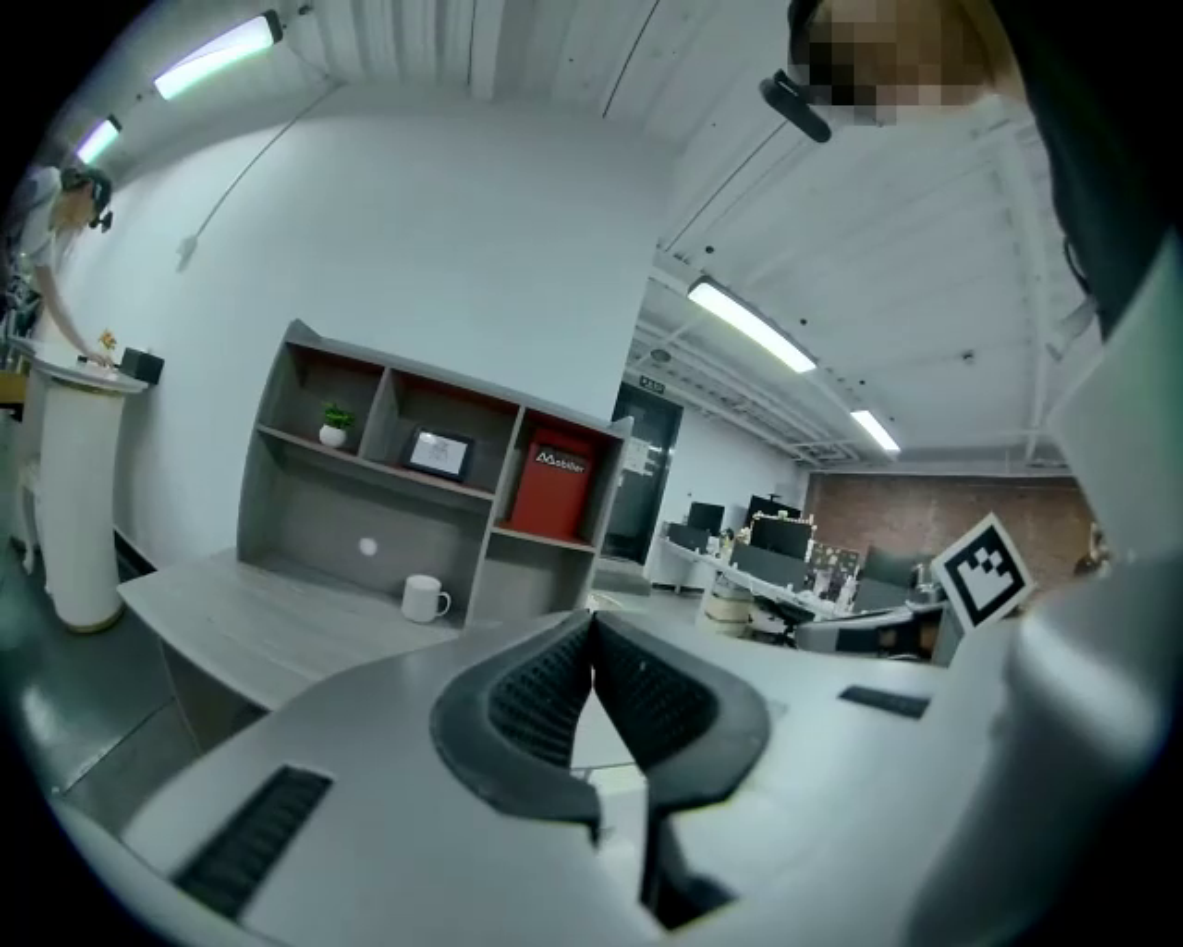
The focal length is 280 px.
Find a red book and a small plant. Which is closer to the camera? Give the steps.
Red book: at (555, 483), depth ≈ 71.0 cm
Small plant: at (339, 420), depth ≈ 51.1 cm
Comparison: 51.1 < 71.0
Answer: small plant
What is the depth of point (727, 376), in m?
3.021
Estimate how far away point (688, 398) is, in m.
3.704
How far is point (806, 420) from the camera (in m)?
3.253
